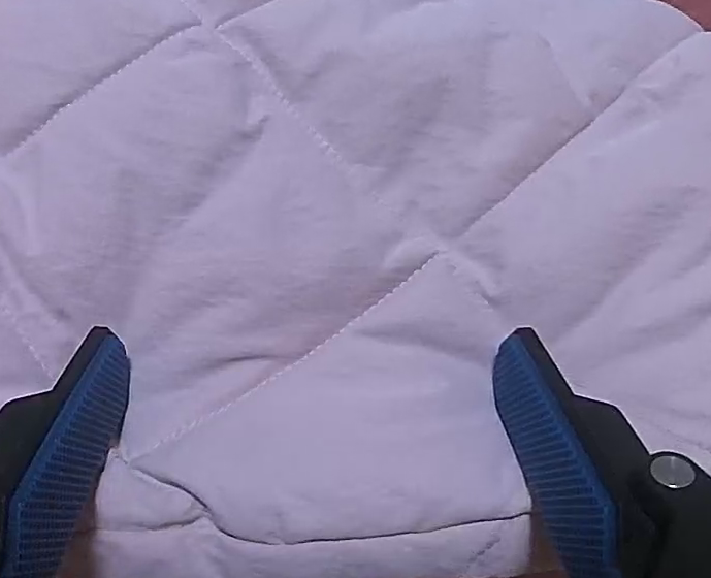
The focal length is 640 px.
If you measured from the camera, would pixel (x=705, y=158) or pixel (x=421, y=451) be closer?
pixel (x=421, y=451)

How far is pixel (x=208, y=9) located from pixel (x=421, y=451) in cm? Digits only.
10.7

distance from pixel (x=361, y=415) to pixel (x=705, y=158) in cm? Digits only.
11.0

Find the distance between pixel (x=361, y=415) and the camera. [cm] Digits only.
10.9

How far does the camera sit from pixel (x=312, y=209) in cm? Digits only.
12.2

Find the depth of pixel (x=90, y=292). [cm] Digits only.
10.9

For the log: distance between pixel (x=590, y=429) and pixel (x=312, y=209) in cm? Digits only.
6.6

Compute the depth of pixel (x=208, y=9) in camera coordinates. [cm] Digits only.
13.4

